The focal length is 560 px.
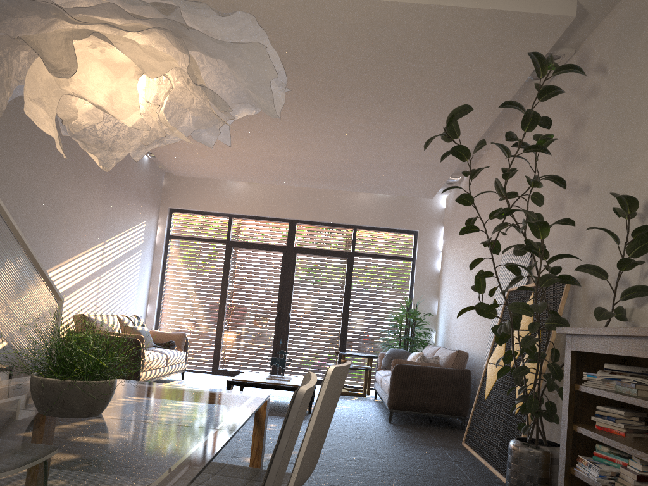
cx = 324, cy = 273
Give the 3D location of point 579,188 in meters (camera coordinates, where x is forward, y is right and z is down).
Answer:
(4.40, 2.01, -0.67)

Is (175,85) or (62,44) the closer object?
(62,44)

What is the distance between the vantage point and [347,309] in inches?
396

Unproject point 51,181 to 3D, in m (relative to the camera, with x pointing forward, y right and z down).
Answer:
(6.33, -3.08, -1.04)

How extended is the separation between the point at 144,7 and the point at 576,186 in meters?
3.88

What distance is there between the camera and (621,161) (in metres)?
3.76

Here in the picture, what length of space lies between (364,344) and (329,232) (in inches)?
83.8

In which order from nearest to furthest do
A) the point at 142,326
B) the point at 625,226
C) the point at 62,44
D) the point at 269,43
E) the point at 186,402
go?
the point at 62,44 < the point at 269,43 < the point at 186,402 < the point at 625,226 < the point at 142,326

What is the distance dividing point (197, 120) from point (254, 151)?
20.3 ft

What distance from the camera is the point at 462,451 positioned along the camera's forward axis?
5.25 meters

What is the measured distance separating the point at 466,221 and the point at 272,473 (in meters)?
3.92

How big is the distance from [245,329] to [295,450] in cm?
563

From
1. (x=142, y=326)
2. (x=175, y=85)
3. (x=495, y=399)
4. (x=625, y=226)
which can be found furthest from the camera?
(x=142, y=326)

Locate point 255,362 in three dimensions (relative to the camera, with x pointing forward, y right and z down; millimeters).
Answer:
(10059, -1233, 1588)

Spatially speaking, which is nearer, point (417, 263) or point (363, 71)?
point (363, 71)

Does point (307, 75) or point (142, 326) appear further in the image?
point (142, 326)

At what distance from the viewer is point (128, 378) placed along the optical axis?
6.56 m

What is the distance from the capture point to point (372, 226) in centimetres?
1011

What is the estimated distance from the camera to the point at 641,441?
285 centimetres

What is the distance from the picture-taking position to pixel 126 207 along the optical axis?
28.2 feet

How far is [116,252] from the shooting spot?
8.38 meters

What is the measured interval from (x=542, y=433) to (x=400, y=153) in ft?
14.8

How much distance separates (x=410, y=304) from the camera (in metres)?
9.15
